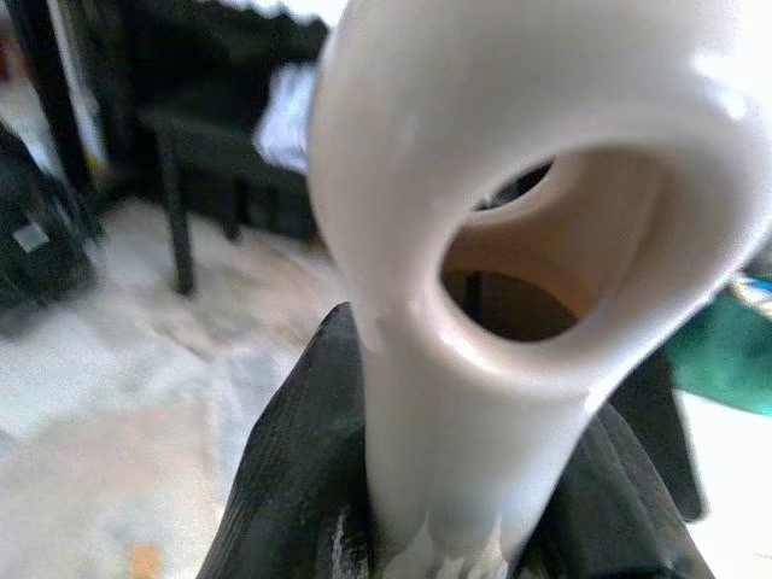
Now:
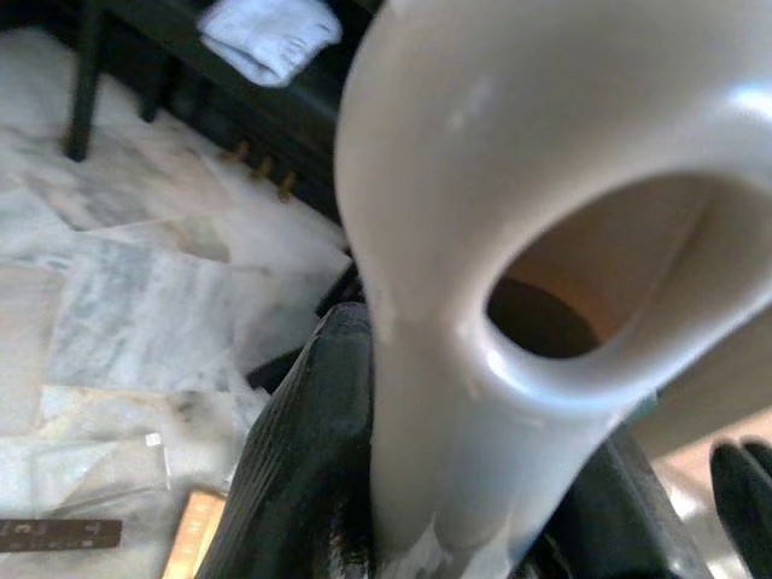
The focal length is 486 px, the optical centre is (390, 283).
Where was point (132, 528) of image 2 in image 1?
out of view
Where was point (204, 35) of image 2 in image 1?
[259, 149]
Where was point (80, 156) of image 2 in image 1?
[190, 291]
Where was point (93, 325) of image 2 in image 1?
[242, 440]
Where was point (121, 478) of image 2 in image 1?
out of view
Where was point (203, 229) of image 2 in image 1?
[309, 320]
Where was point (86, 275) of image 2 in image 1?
[224, 397]
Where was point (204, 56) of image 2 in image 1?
[263, 166]
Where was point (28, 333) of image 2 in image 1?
[192, 464]
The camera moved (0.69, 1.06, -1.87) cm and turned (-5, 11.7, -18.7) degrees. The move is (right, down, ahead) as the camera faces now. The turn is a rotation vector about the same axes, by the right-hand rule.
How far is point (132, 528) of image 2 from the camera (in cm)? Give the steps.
Same point in image 1: out of view, so can't triangulate
Estimated depth ≈ 70.9 cm
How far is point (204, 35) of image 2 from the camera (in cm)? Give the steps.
Same point in image 1: (259, 149)
Lens distortion: small
Without the rotation = (259, 149) rotated by (5, -11.7, 18.7) degrees = (205, 35)
Parallax in x = 205 - 204 = 1 px, too small to triangulate
Estimated depth ≈ 74.8 cm
